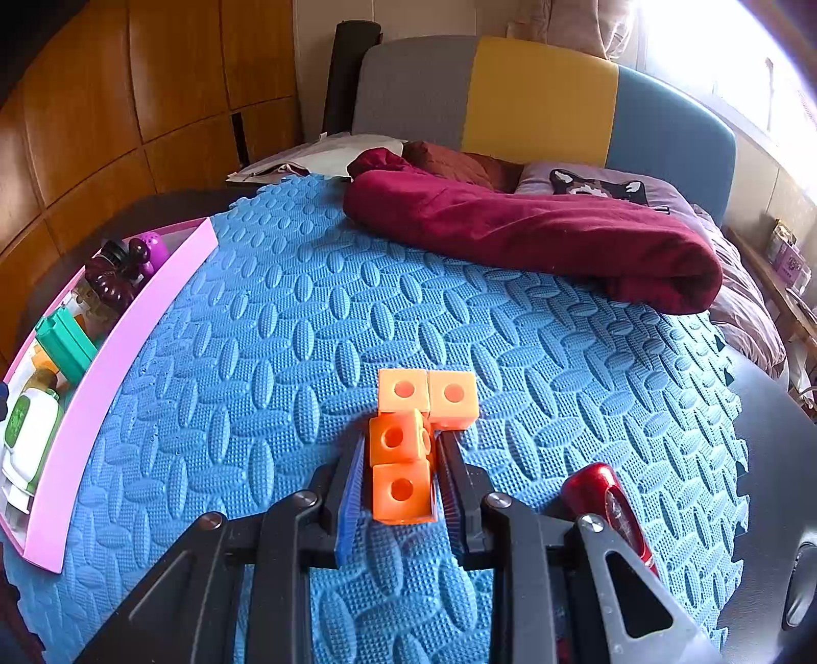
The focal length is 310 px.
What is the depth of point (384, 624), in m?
0.082
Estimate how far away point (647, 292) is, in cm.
17.6
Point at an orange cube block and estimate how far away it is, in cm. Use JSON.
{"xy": [452, 390], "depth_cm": 12.4}
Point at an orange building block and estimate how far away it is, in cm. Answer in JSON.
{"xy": [401, 487], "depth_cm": 10.2}
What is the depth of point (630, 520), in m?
0.081
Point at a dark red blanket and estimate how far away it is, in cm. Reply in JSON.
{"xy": [639, 252], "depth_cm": 15.8}
